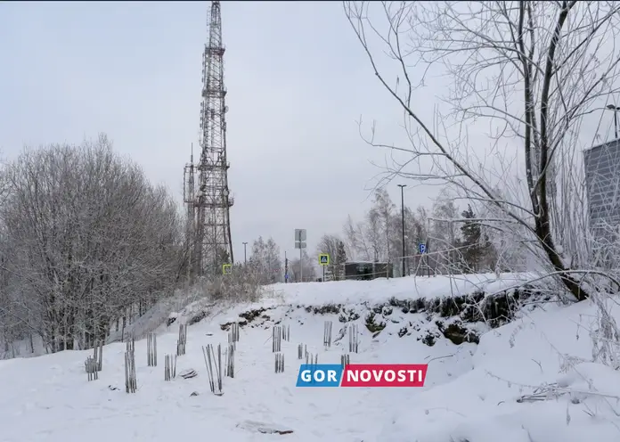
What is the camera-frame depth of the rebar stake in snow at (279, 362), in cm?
772.7
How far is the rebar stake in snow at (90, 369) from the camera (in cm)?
711.7
